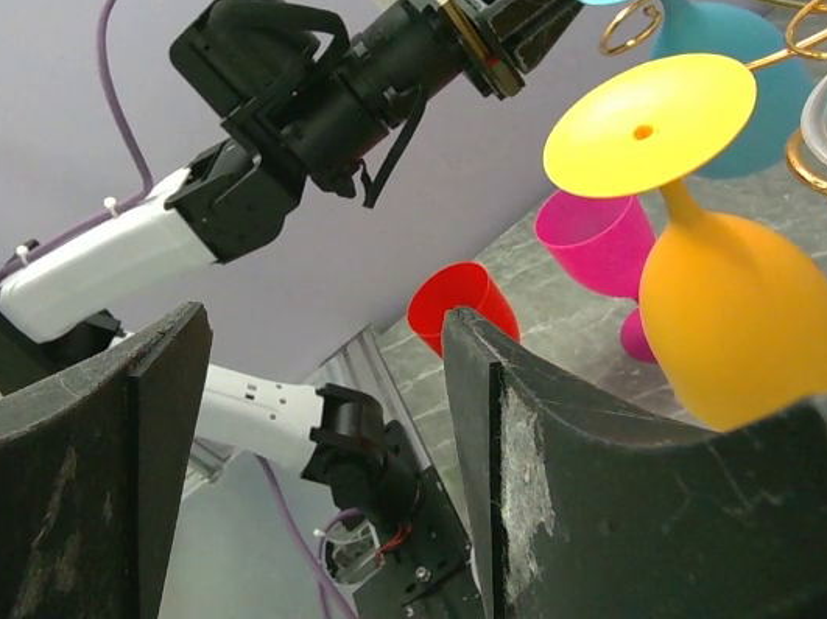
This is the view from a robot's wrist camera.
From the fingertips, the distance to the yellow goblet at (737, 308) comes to 19 cm.
